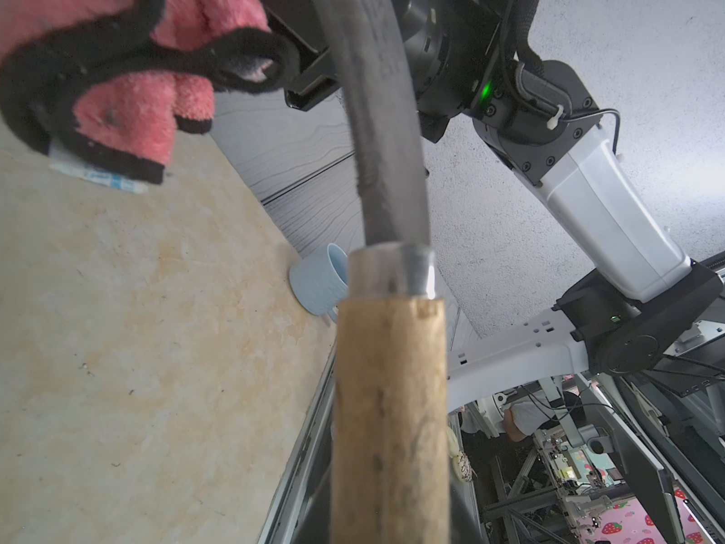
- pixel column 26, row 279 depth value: 236 mm.
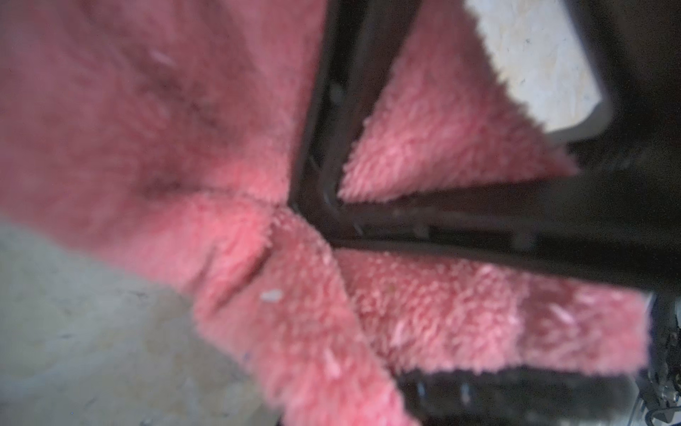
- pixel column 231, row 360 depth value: 81 mm.
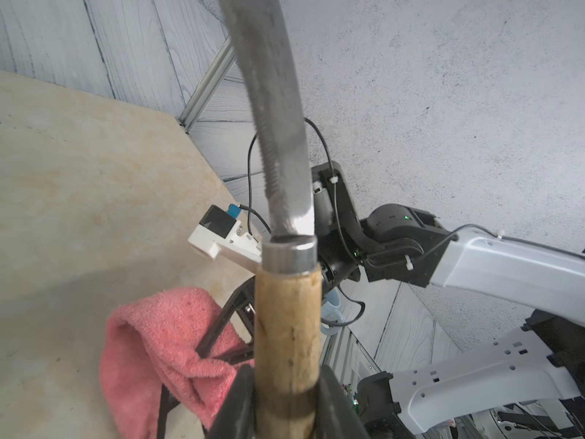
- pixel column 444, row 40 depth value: 523 mm.
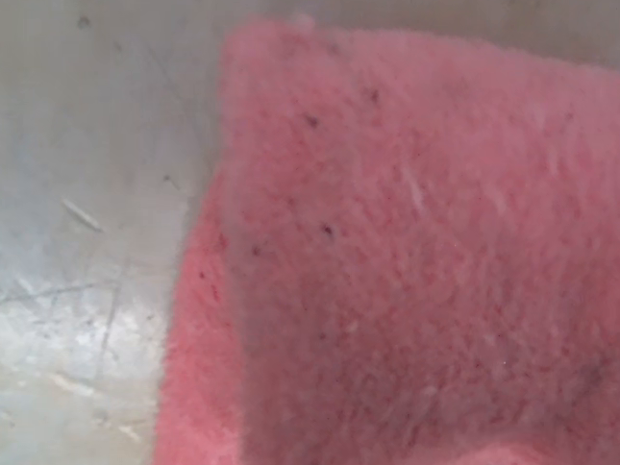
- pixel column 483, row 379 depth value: 95 mm.
